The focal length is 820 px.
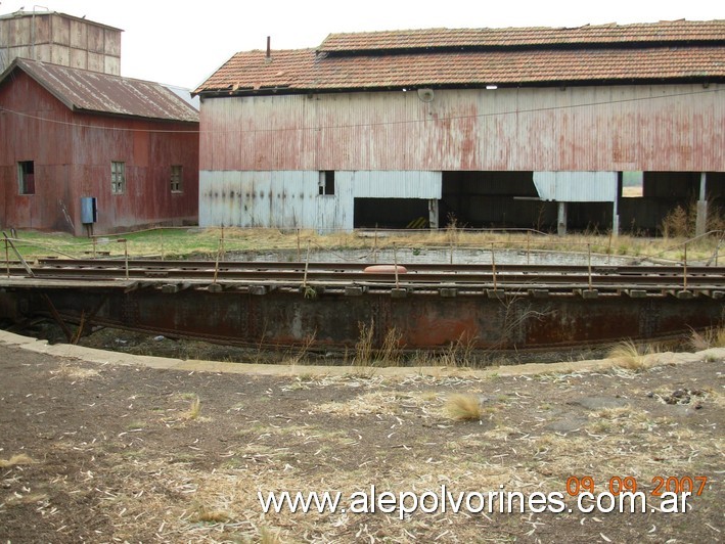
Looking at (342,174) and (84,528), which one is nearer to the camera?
(84,528)

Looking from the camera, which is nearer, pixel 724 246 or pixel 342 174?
pixel 724 246

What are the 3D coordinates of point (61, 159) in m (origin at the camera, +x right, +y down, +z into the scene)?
(-11.56, -4.34, 31.48)

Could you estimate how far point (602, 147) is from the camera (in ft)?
96.2

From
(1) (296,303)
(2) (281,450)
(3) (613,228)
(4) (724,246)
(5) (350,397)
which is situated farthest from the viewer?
(3) (613,228)

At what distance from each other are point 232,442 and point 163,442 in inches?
24.0

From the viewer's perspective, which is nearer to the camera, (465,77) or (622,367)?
(622,367)

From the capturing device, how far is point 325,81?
31702mm

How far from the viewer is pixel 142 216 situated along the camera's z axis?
3468 centimetres

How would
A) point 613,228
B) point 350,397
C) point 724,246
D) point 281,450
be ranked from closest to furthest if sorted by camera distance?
point 281,450
point 350,397
point 724,246
point 613,228

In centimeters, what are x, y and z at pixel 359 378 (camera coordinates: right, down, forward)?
(-4, 125, 962)

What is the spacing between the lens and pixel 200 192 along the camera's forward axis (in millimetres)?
33715

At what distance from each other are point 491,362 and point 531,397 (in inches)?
224

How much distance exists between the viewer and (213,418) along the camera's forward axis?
7.93 meters

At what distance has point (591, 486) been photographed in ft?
20.1

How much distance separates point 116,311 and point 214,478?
383 inches

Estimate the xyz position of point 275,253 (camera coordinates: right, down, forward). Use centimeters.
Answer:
(-263, -57, 2480)

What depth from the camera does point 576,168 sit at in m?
29.6

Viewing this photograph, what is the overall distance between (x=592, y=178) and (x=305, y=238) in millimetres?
10667

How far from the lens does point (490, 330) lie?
14611mm

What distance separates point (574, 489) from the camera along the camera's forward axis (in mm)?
6087

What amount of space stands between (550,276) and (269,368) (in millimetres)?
7276

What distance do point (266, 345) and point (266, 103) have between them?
19.2 metres
